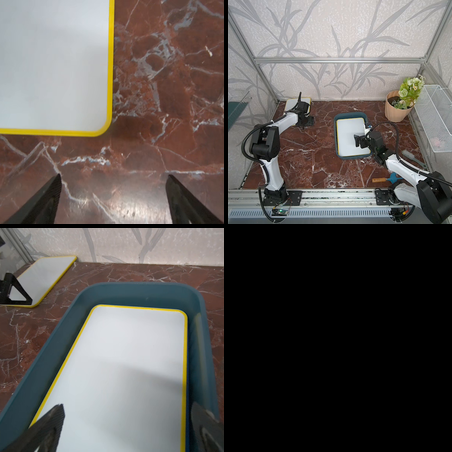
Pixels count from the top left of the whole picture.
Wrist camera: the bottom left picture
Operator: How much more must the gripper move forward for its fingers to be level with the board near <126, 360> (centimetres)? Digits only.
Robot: 12.4
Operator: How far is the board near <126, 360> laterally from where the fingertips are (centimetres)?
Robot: left 0.2
